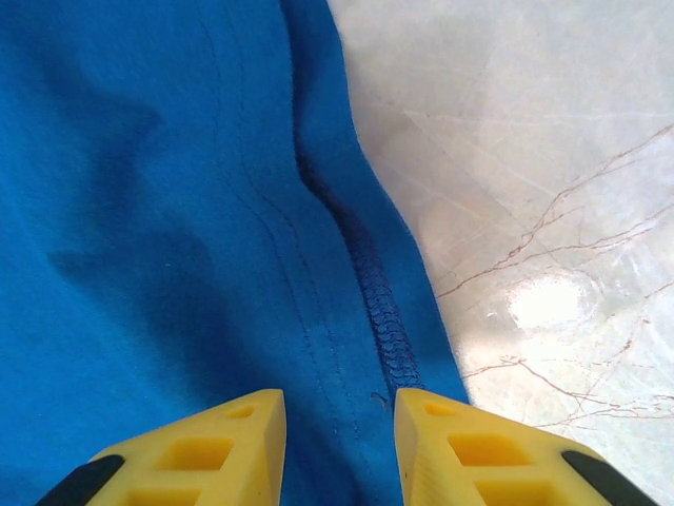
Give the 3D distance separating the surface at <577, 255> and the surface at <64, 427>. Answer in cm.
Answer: 14.7
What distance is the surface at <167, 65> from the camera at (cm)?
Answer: 8.6
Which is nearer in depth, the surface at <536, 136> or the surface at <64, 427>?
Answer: surface at <536, 136>
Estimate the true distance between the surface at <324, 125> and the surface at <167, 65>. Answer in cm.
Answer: 3.5
